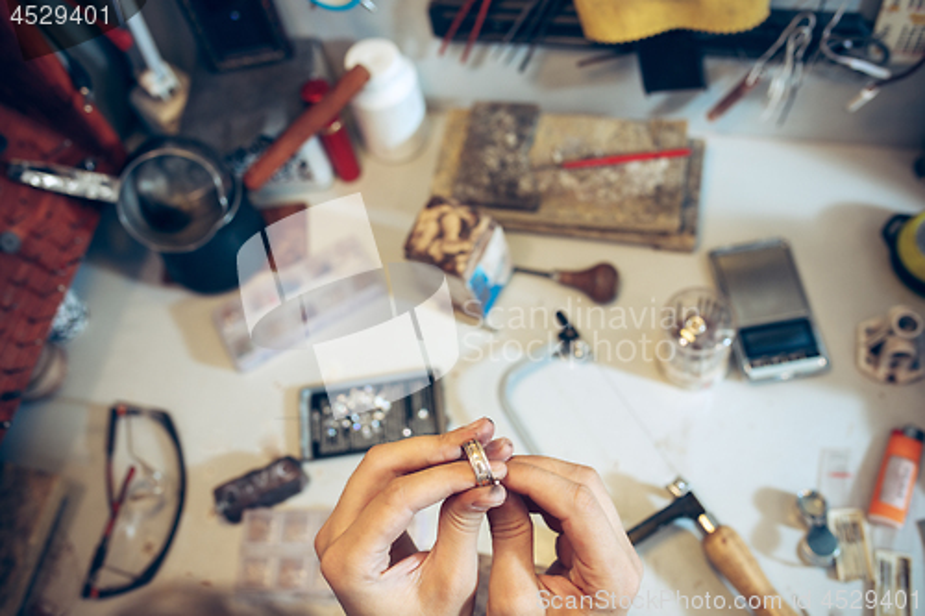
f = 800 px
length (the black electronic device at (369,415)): 107mm
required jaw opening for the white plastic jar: 61mm
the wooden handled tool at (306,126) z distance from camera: 633mm
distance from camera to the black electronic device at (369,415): 599mm
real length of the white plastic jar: 103mm
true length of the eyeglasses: 143mm
